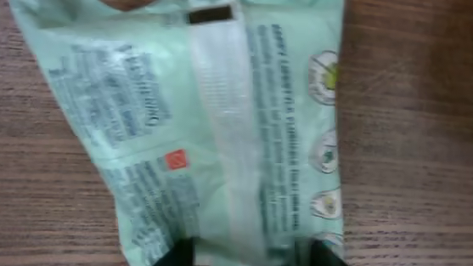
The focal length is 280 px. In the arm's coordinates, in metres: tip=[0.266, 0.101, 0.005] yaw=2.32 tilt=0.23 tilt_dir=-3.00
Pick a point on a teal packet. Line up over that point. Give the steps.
Teal packet: pixel (192, 82)
Where the gripper would land: (250, 253)
Error right in the picture ≈ -0.017 m
Error up in the picture ≈ 0.057 m
Picture right, in the arm's axes = (cos(yaw), sin(yaw)) = (cos(2.32), sin(2.32)) = (-0.681, 0.732)
Picture up, in the arm's axes = (-sin(yaw), cos(yaw)) = (-0.732, -0.681)
Move = error right × picture right + error up × picture up = -0.017 × (-0.681, 0.732) + 0.057 × (-0.732, -0.681) = (-0.030, -0.051) m
New position = tip + move = (0.266, 0.101) + (-0.030, -0.051) = (0.236, 0.050) m
Length of the move = √((-0.030)² + (-0.051)²) = 0.059 m
Already lined up (within 0.02 m)? 0.059 ≥ 0.02, so no
